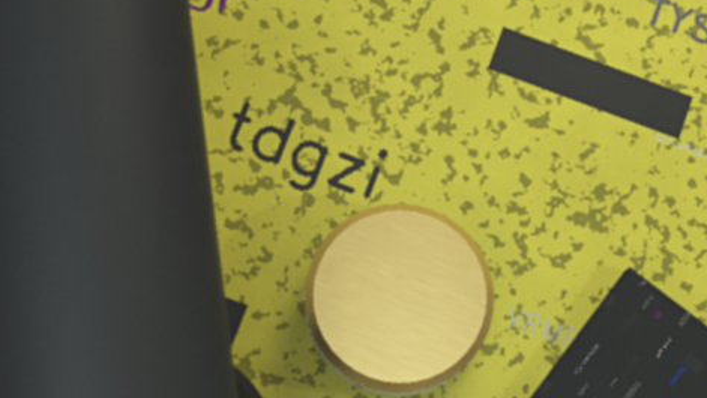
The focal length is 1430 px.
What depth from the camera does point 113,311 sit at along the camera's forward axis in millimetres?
244

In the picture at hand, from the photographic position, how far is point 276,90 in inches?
27.04

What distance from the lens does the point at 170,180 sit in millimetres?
261

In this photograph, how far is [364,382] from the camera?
2.059 feet

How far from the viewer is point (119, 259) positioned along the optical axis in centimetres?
24.8

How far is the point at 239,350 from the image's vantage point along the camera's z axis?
0.661m
